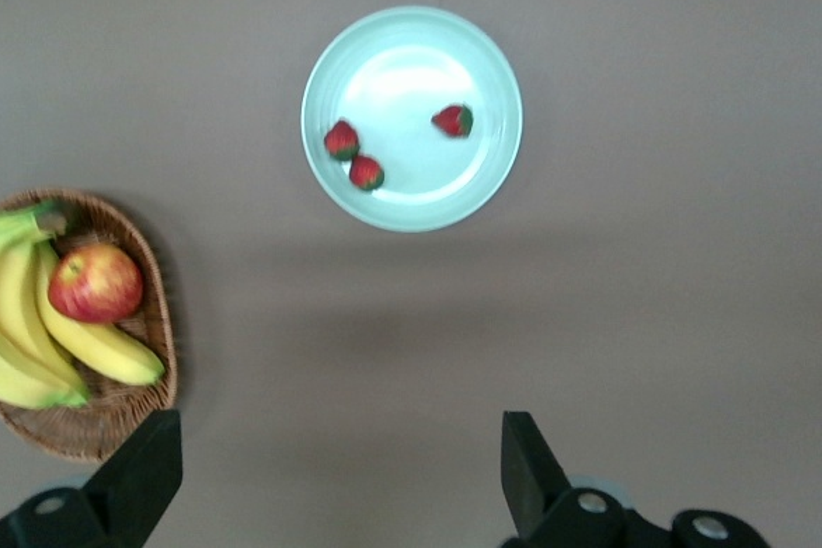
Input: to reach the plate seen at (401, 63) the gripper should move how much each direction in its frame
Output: Right: 32 mm, up: 173 mm, forward: 351 mm
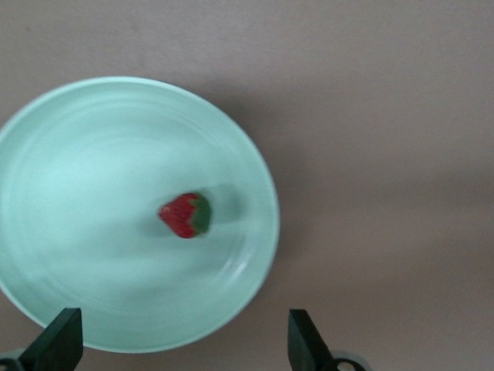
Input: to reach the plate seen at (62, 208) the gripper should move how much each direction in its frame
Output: Left: 93 mm, up: 38 mm, forward: 86 mm
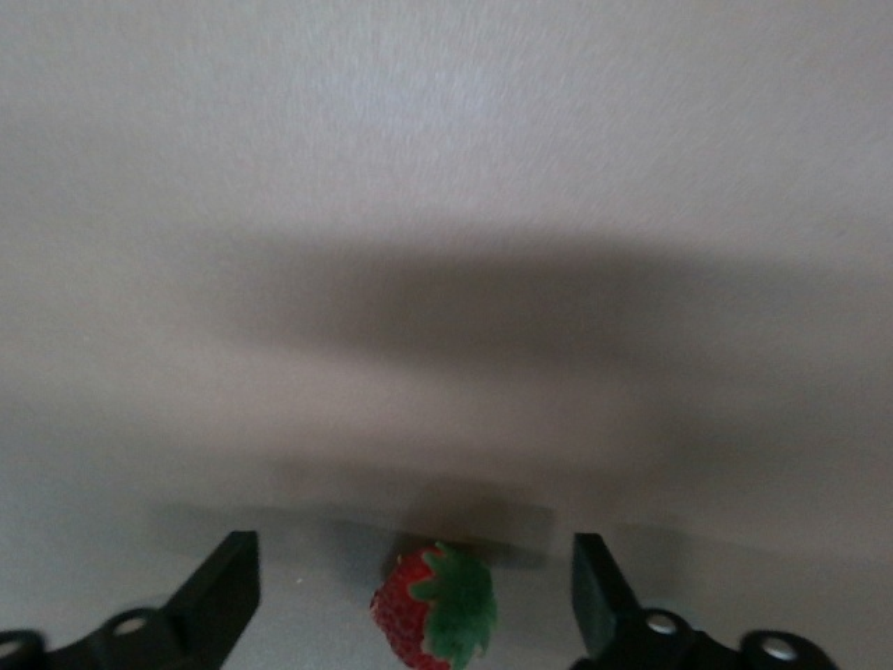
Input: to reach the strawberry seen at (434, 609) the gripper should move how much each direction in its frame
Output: Right: 6 mm, down: 4 mm, back: 27 mm
